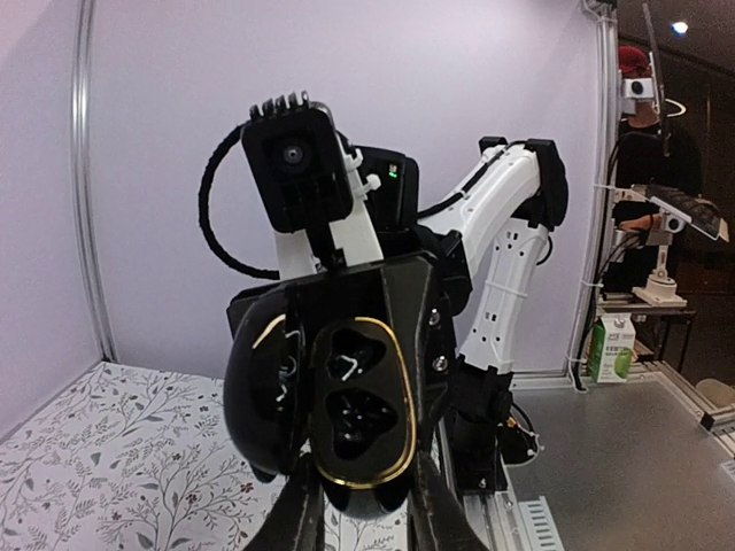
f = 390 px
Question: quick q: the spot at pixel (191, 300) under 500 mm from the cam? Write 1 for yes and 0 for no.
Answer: 0

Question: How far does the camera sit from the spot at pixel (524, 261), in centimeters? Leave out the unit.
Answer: 44.8

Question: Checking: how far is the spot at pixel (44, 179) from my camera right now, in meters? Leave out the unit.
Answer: 0.573

